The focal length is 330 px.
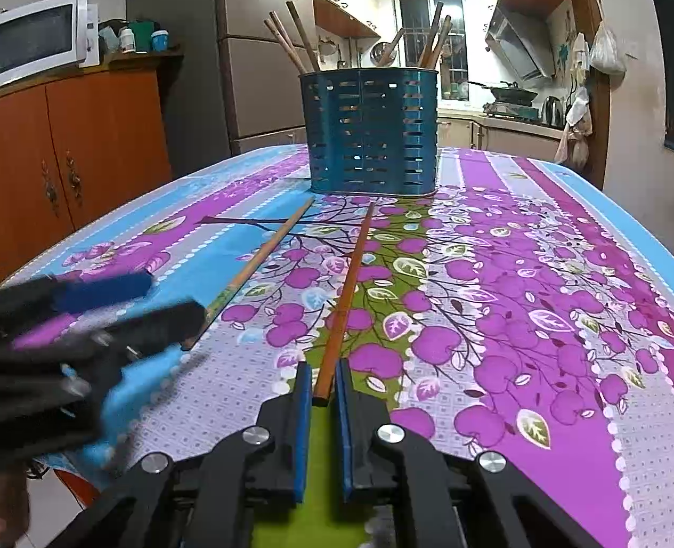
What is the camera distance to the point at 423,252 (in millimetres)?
227

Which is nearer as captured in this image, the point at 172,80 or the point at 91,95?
the point at 91,95

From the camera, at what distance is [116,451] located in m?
0.095

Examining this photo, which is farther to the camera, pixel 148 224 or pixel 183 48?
pixel 183 48

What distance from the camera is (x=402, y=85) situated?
0.281 m

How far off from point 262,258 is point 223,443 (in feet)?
0.569

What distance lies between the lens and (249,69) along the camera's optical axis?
34.84 inches

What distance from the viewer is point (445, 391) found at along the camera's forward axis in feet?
0.399

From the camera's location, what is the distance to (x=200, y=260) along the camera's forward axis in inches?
9.45

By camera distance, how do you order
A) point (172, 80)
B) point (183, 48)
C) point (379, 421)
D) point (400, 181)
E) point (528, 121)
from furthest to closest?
1. point (528, 121)
2. point (172, 80)
3. point (183, 48)
4. point (400, 181)
5. point (379, 421)

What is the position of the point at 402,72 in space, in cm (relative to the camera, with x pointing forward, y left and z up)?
(27.4, -6.5, 19.9)

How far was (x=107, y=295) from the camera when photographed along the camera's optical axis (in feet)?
0.472

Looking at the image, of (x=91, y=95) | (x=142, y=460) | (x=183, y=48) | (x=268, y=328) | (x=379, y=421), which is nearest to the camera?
(x=142, y=460)

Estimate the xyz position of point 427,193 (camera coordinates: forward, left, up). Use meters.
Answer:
(0.345, -0.100, 0.089)

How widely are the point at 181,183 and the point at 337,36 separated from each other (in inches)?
124.48

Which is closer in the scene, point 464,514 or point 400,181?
point 464,514

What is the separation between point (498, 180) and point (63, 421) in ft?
1.668

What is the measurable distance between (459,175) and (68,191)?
928mm

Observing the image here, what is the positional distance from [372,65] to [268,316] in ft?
12.190

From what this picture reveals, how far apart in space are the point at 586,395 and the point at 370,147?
0.974 ft

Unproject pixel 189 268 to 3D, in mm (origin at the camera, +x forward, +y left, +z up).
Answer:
(229, 110, 5)

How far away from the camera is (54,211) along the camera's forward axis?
611 mm

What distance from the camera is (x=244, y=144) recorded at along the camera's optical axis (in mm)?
956
